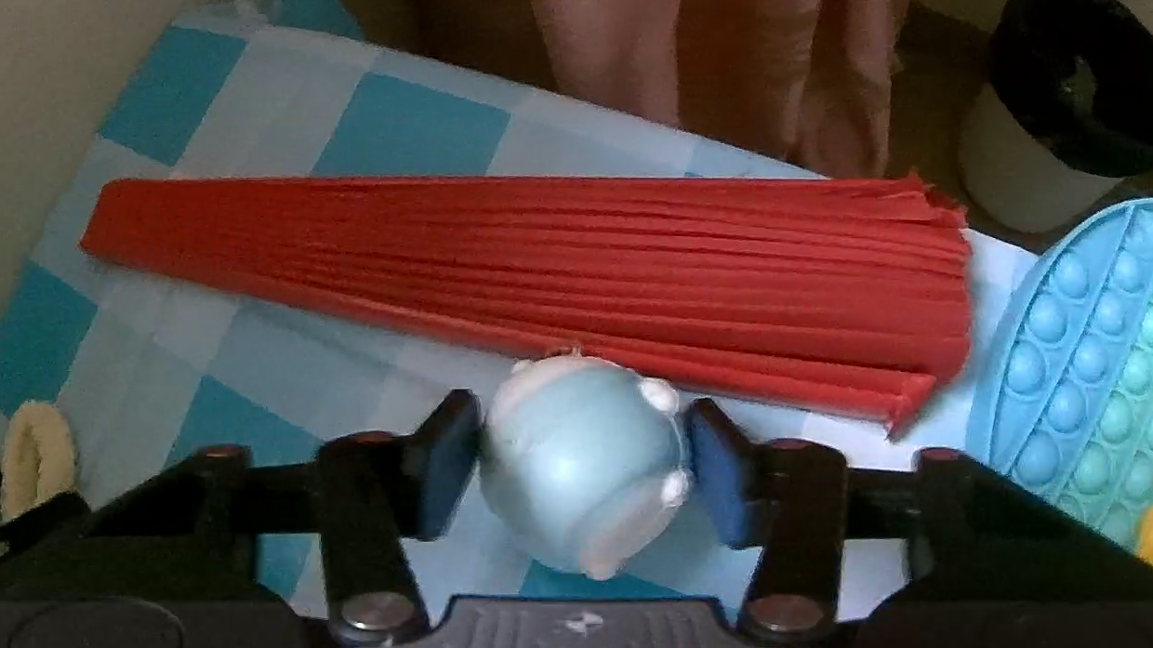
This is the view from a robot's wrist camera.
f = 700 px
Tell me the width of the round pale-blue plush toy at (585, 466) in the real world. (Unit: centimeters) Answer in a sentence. A grasp on the round pale-blue plush toy at (585, 466) requires a jaw opening of about 4.4 centimeters.
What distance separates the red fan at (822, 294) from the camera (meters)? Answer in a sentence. The z-distance from the camera to the red fan at (822, 294) is 0.160 meters.
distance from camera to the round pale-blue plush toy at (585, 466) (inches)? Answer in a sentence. The round pale-blue plush toy at (585, 466) has a depth from the camera of 5.0 inches.
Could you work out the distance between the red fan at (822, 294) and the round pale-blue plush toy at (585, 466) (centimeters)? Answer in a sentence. The distance from the red fan at (822, 294) to the round pale-blue plush toy at (585, 466) is 7.2 centimeters.
